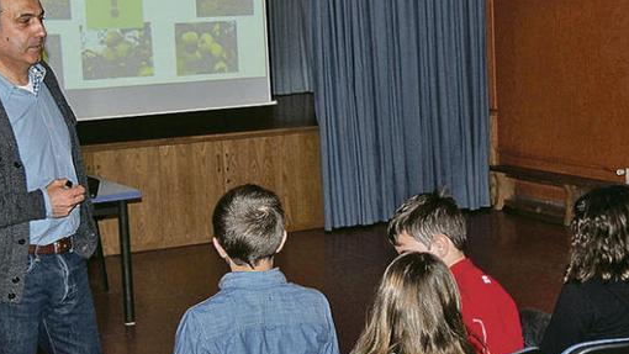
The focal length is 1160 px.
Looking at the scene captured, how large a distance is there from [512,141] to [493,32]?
2.72 ft

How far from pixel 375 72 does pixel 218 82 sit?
112cm

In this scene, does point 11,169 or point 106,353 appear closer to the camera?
point 11,169

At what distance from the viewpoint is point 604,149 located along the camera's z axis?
760cm

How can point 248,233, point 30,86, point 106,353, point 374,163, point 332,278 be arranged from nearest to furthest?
point 248,233
point 30,86
point 106,353
point 332,278
point 374,163

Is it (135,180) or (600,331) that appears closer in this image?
(600,331)

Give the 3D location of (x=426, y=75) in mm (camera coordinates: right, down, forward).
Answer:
(800, -726, 8268)

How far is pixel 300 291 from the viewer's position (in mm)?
2822

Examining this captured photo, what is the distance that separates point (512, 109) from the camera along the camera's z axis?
851cm

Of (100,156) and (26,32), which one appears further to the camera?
(100,156)

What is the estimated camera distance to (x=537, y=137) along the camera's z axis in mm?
8272

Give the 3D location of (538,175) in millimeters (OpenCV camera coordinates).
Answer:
(1589, -8, 8148)

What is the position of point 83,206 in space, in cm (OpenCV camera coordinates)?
(-66, 8, 336)

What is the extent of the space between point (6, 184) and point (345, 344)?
2.57 m

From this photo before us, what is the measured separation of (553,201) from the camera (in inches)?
323

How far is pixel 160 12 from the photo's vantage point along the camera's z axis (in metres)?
7.54

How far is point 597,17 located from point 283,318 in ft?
17.4

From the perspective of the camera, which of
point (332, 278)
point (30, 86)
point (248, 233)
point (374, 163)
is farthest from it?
point (374, 163)

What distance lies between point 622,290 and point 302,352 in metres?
0.88

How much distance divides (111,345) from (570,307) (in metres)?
3.08

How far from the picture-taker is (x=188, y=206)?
7795mm

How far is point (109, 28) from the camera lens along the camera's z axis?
7411 millimetres

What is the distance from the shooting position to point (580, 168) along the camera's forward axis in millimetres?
7853
